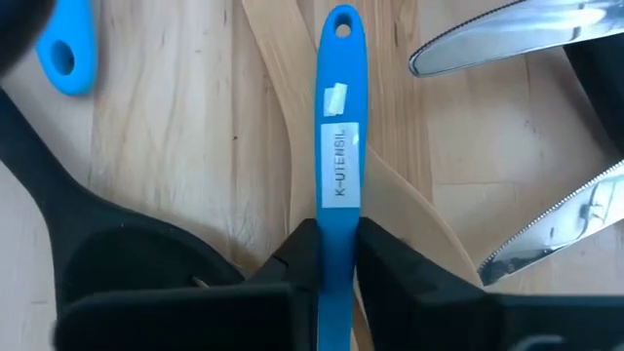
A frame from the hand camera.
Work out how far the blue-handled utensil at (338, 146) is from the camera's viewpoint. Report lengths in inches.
The blue-handled utensil at (338, 146) sits about 3.7 inches away.
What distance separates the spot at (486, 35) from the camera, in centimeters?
The camera is 10.0 centimeters from the spot at (486, 35).
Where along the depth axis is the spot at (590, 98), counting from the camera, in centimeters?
Approximately 11.8 centimeters.
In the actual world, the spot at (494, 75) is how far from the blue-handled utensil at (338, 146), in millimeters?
Approximately 81 millimeters.
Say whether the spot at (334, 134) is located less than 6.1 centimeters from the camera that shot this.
nope
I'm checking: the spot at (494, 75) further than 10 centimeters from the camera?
yep
